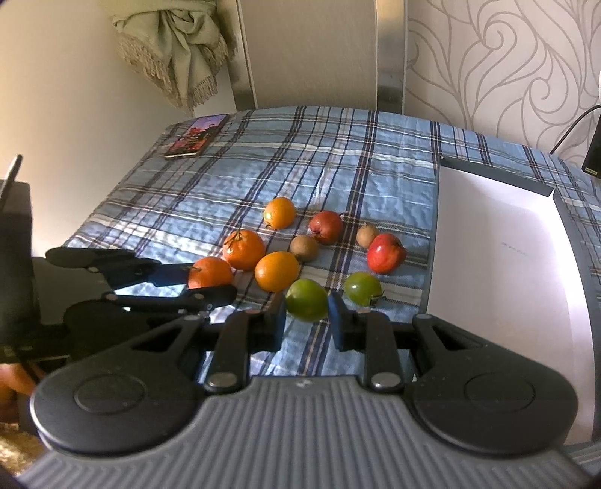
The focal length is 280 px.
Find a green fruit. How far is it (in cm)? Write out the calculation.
Position in the image: (305, 296)
Endpoints: (306, 278), (306, 321)
Apparent size = 321 - 278 = 43 px
Physical size: about 2.3 cm
Depth = focal length * physical size / apparent size = 280 * 2.3 / 43 = 15.0 cm
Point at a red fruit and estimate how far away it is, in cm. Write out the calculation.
Position in the image: (387, 253)
Endpoints: (368, 265), (400, 241)
Apparent size = sqrt((400 - 368)^2 + (265 - 241)^2) = 40 px
Physical size: about 3.4 cm
Depth = focal length * physical size / apparent size = 280 * 3.4 / 40 = 23.8 cm
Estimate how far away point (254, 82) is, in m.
0.57
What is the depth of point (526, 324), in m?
0.18
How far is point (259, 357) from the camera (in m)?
0.19
